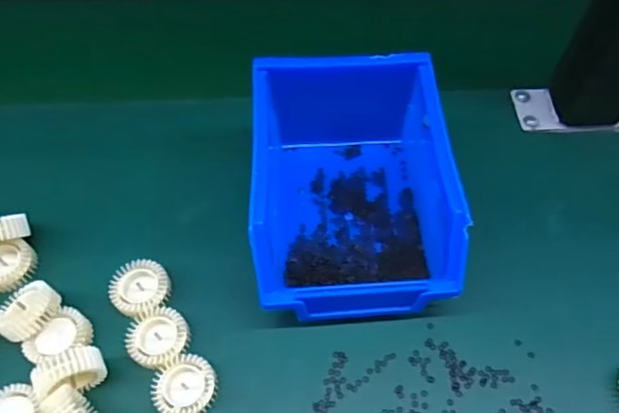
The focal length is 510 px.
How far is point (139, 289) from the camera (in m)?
0.285
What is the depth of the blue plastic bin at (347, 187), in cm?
29.5
